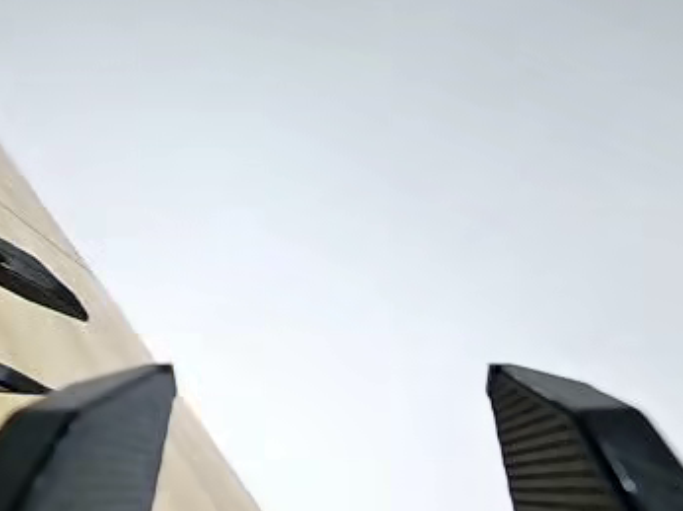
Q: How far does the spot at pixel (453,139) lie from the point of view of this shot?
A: It's roughly 81.4 cm from the lens.
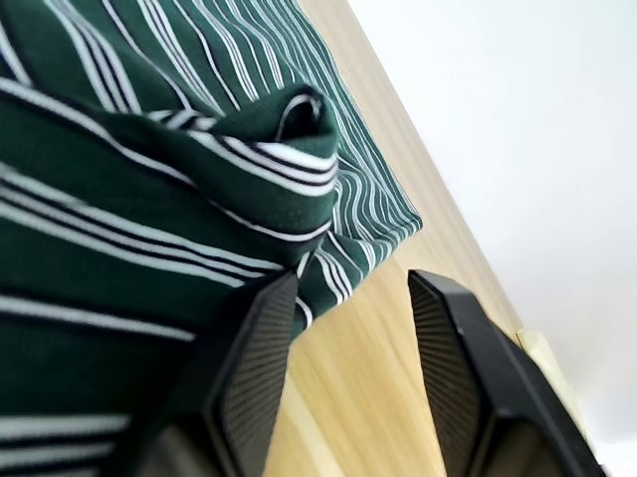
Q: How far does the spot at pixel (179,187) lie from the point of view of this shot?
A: It's roughly 9.7 cm from the lens.
